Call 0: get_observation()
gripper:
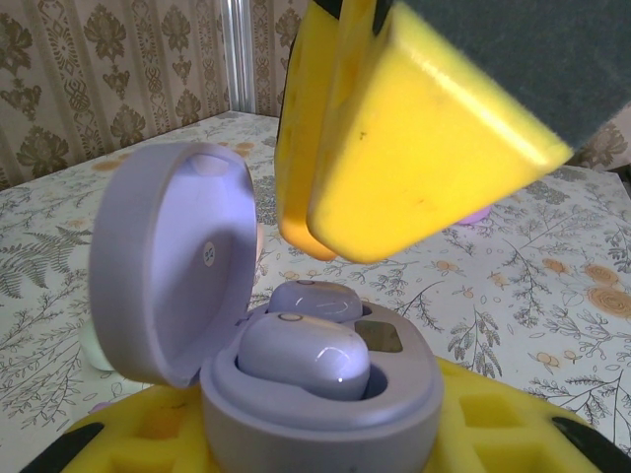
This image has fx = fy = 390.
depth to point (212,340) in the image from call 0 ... 7 cm.
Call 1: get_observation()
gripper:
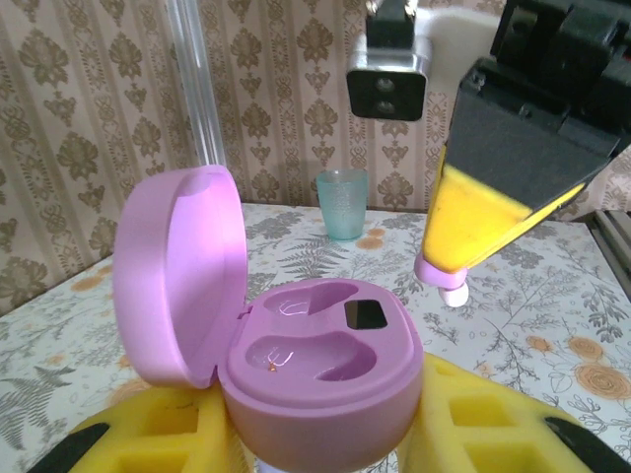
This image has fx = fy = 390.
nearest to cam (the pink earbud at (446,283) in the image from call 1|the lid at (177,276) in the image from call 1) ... The lid.
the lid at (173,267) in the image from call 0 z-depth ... 7 cm.
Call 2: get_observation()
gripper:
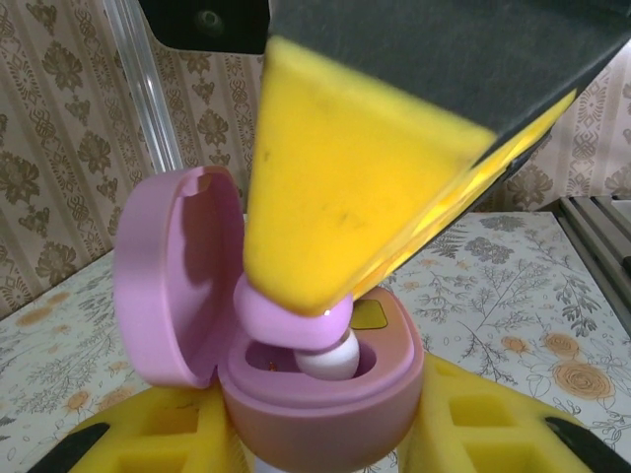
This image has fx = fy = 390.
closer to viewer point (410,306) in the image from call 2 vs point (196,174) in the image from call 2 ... Point (196,174) in the image from call 2.
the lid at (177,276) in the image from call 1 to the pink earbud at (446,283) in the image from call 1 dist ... 11 cm.
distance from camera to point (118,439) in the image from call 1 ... 6 cm.
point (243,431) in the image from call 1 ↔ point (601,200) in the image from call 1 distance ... 73 cm.
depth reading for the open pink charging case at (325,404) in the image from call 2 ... 6 cm.
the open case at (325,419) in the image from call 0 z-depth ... 5 cm.
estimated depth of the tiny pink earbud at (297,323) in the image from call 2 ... 6 cm.
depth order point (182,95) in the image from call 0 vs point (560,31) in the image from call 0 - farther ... Point (182,95) in the image from call 0.
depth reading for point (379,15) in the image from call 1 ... 18 cm.
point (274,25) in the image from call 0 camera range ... 75 cm.
